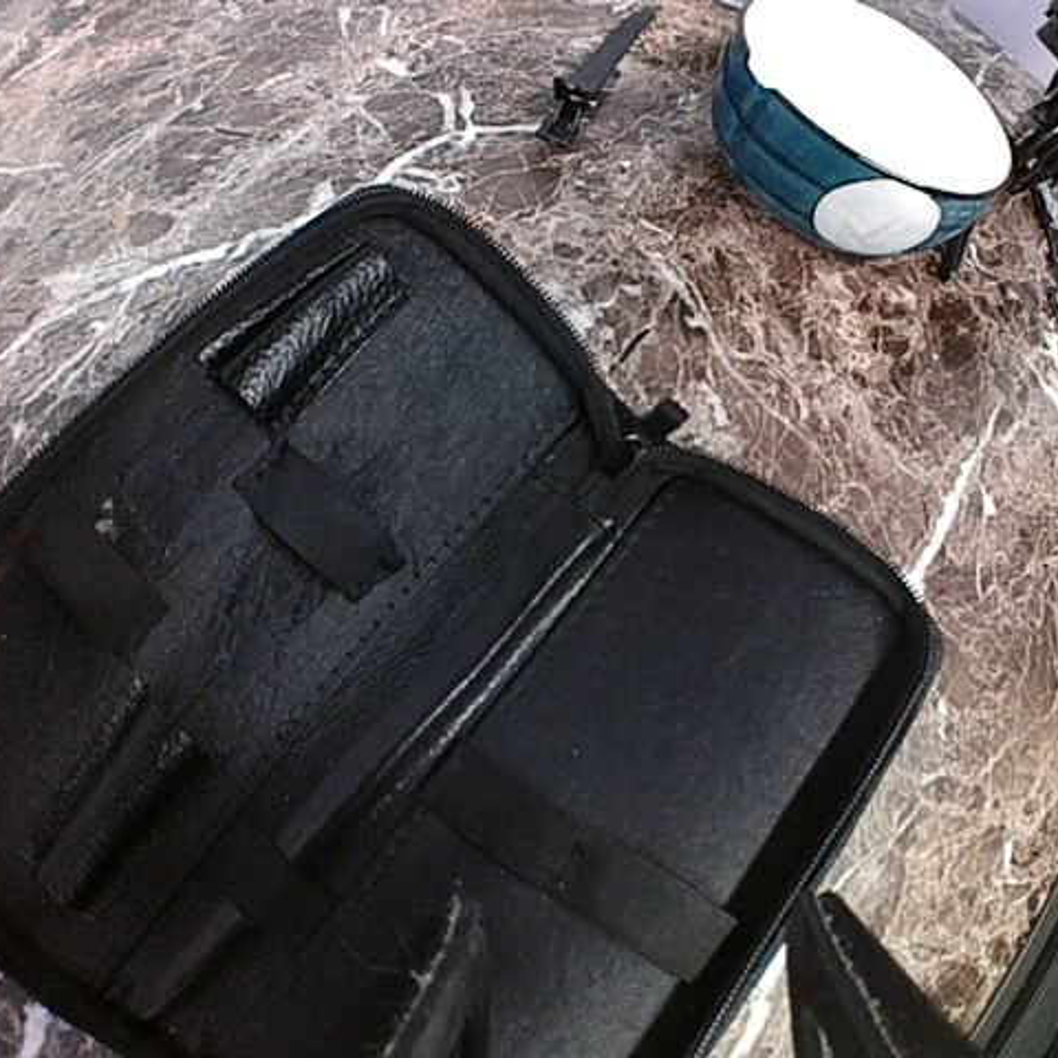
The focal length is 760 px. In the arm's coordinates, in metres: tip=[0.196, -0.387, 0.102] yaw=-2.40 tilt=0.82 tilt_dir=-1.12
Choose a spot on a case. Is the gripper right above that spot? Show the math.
Case: at (404, 706)
Spot straight below the gripper: (545, 882)
Gap right in the picture ≈ -0.032 m
Gap up in the picture ≈ 0.040 m
Picture right, in the arm's axes = (cos(yaw), sin(yaw)) = (cos(-2.40), sin(-2.40)) = (-0.737, -0.675)
Picture up, in the arm's axes = (-sin(yaw), cos(yaw)) = (0.675, -0.737)
Move = gap right × picture right + gap up × picture up = -0.032 × (-0.737, -0.675) + 0.040 × (0.675, -0.737) = (0.051, -0.008) m
Target = tip + move = (0.196, -0.387) + (0.051, -0.008) = (0.247, -0.395) m
Distance to move = √(0.051² + (-0.008)²) = 0.052 m
Lined up (within 0.02 m)? 0.052 ≥ 0.02, so no
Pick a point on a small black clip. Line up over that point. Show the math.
Small black clip: at (580, 89)
Spot straight below the gripper: (545, 882)
Gap right in the picture ≈ 0.005 m
Gap up in the picture ≈ 0.251 m
Picture right, in the arm's axes = (cos(yaw), sin(yaw)) = (cos(-2.40), sin(-2.40)) = (-0.737, -0.675)
Picture up, in the arm's axes = (-sin(yaw), cos(yaw)) = (0.675, -0.737)
Move = gap right × picture right + gap up × picture up = 0.005 × (-0.737, -0.675) + 0.251 × (0.675, -0.737) = (0.166, -0.188) m
Target = tip + move = (0.196, -0.387) + (0.166, -0.188) = (0.362, -0.575) m
Distance to move = √(0.166² + (-0.188)²) = 0.251 m
Lined up before moving (within 0.02 m)? 0.251 ≥ 0.02, so no
